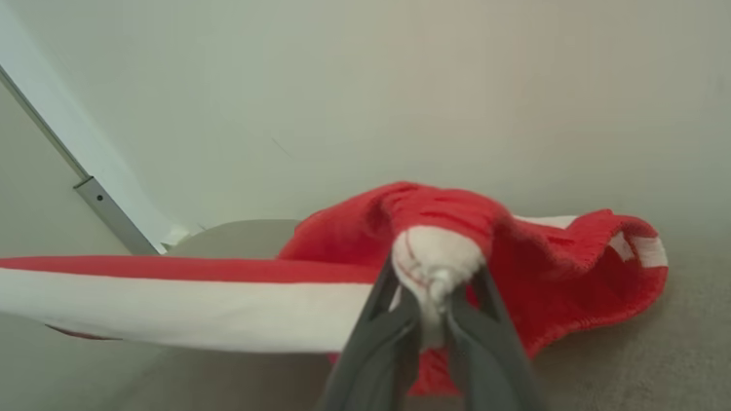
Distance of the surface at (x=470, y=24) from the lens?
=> ~37.5 centimeters
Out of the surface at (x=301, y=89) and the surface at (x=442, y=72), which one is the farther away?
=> The surface at (x=301, y=89)
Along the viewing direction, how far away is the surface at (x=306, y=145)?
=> ~61.6 centimeters
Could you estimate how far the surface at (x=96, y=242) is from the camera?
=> ~103.4 centimeters
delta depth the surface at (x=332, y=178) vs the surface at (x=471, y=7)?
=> ~25.8 centimeters
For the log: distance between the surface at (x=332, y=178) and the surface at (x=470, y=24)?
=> ~29.8 centimeters
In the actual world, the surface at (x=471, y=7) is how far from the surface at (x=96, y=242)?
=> ~93.0 centimeters
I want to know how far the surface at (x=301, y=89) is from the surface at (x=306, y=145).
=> ~8.0 centimeters
